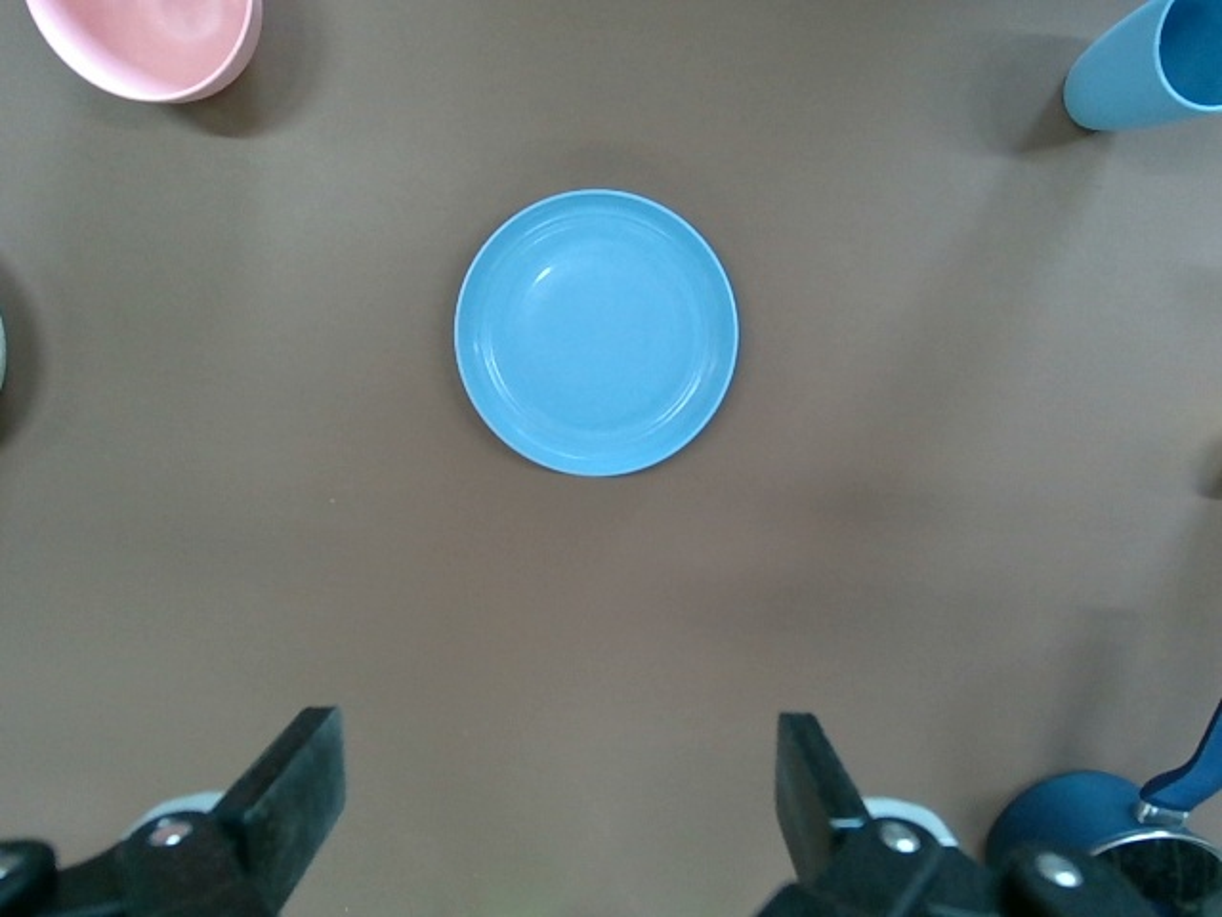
Moving the pink plate at (142,48) toward the blue plate at (596,323): up or down, as seen in the picture?

Down

Is the blue plate at (596,323) too wide to fit in a gripper that opens to 33 centimeters?

No

To place the blue plate at (596,323) at the pink plate at (142,48), which direction across the image would it travel, left or right?

Left

